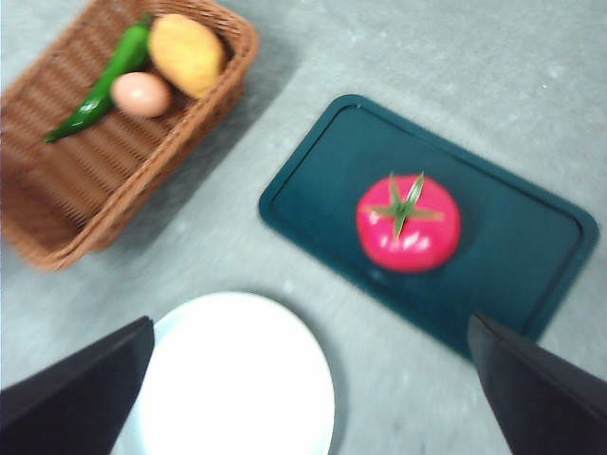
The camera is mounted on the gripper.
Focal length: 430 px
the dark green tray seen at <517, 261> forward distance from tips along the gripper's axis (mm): 220
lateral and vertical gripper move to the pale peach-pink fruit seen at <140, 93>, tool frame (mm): left 162, then up 42
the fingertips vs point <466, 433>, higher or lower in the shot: higher
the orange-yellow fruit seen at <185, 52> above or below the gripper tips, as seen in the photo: above
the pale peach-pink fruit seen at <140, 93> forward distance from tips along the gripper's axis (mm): 323
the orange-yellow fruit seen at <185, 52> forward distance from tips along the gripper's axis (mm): 316
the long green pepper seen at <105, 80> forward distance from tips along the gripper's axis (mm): 349
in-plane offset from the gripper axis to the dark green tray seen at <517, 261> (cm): right 17.2, then down 8.5
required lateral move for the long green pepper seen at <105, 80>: left
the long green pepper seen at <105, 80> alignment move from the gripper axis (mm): left 205, then up 53
